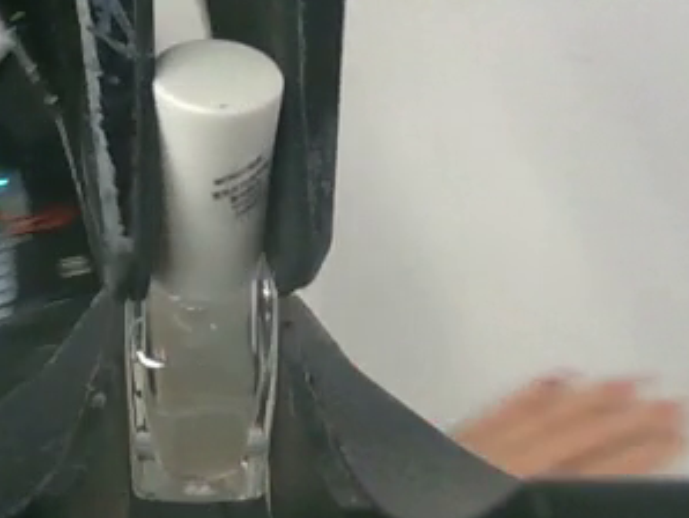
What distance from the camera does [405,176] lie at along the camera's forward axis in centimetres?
58.4

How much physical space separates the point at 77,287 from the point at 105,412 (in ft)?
1.629

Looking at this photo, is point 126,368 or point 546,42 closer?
point 126,368

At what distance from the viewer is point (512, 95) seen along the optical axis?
60.1 centimetres

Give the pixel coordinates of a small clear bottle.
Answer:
(206,391)

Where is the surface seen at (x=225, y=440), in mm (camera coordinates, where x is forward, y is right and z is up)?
(129, -17, -26)

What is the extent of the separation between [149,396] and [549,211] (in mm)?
459

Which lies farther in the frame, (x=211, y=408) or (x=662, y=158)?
(x=662, y=158)

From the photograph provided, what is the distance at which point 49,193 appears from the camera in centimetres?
60.6

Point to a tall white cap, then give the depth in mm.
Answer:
[216,163], 102 mm

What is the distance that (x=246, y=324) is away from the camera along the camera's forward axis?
120 mm

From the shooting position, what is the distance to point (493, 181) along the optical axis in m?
0.572

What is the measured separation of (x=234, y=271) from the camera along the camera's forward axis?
0.114 meters

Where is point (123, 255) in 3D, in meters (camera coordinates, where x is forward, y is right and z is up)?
(0.109, -0.027, 0.000)

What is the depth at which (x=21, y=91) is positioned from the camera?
19.58 inches

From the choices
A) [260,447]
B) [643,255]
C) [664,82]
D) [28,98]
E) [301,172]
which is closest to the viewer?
[301,172]

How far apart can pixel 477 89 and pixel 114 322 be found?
20.22 inches

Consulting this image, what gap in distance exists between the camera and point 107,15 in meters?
0.093

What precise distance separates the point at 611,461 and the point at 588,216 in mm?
151
